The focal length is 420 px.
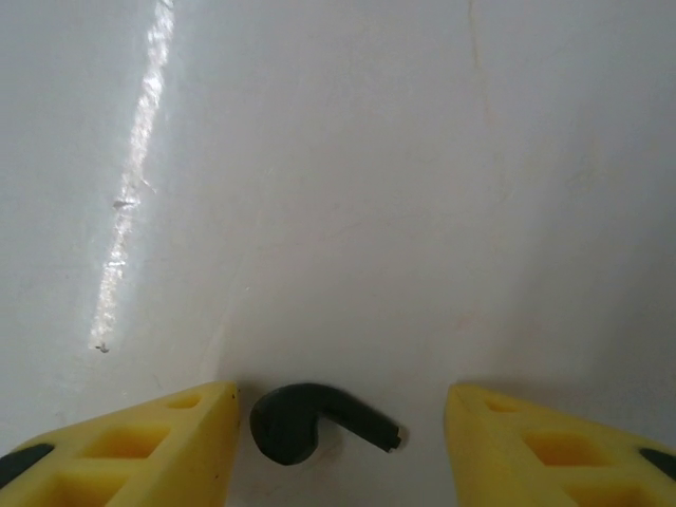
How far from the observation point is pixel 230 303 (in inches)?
3.67

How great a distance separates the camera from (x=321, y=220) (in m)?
0.089

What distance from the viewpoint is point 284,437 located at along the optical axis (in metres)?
0.090

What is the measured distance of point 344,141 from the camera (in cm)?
8.6

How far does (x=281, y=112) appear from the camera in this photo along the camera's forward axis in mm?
86

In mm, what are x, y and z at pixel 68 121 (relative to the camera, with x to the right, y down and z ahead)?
(-58, -28, 89)

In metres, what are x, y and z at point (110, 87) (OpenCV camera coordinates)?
(-0.048, -0.035, 0.088)

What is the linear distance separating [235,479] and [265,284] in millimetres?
50

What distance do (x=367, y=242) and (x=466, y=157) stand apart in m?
0.027

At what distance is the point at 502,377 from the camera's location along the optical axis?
0.092 meters

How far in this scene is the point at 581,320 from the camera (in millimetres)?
89

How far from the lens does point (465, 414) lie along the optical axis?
79 mm

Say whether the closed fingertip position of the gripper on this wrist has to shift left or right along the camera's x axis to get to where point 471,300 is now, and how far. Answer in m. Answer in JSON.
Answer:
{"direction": "right", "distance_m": 0.028}

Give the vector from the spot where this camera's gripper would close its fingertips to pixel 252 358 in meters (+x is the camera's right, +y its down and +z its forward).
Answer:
(-0.020, -0.010, 0.001)

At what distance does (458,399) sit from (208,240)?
62mm

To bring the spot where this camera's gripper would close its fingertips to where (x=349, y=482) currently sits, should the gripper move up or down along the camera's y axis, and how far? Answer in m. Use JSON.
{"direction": "down", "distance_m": 0.021}

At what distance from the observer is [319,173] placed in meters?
0.088

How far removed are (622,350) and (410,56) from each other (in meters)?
0.078

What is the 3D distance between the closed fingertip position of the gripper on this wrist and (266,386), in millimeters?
18

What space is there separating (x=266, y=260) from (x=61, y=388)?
0.198 feet

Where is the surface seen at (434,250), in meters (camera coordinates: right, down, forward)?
(0.021, 0.000, 0.089)

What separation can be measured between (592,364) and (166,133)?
0.106 metres
